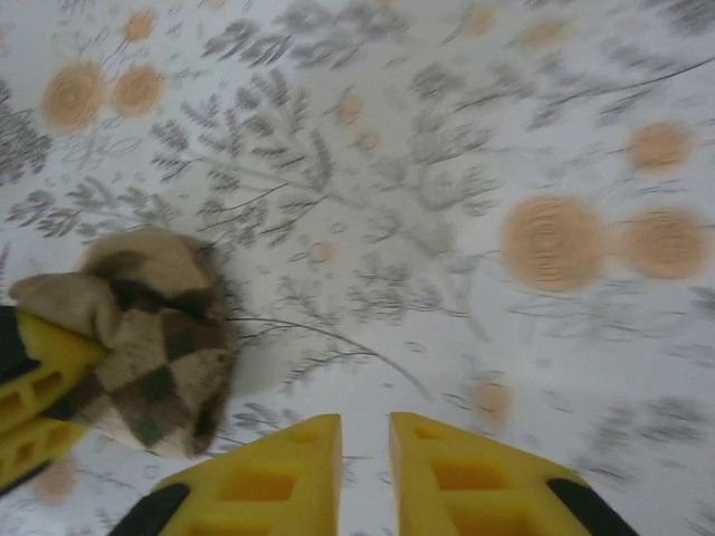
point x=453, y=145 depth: 0.19 m.
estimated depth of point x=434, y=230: 0.19 m.
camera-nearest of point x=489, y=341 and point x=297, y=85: Point x=489, y=341.
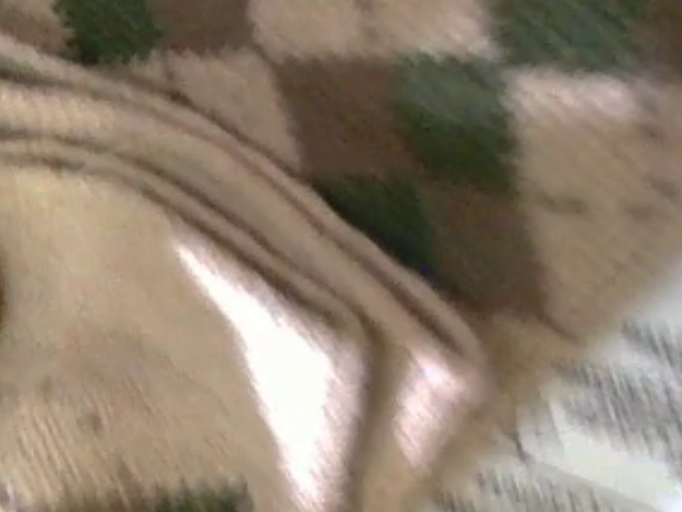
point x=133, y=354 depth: 0.10 m.
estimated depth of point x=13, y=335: 0.10 m.
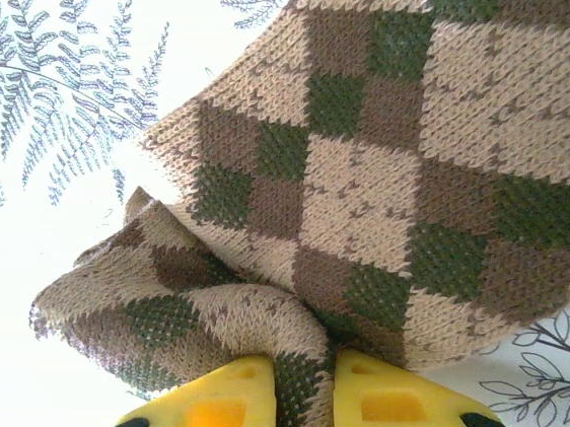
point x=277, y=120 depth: 0.08 m.
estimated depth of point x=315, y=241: 0.08 m.
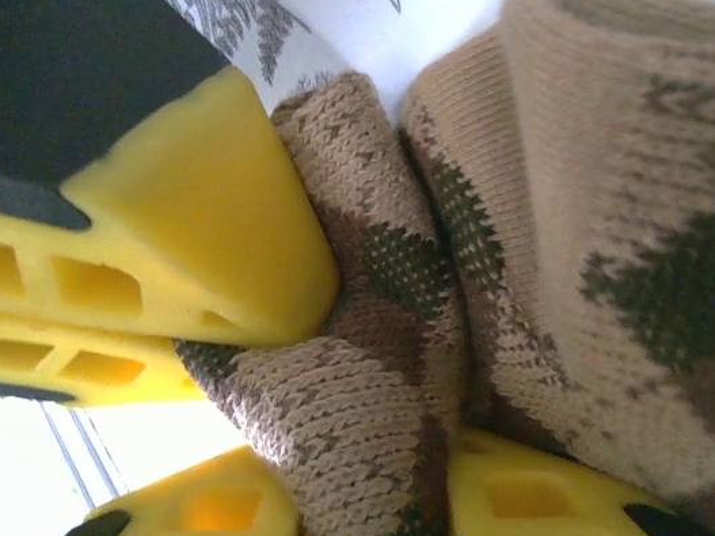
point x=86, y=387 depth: 0.08 m.
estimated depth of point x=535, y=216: 0.07 m.
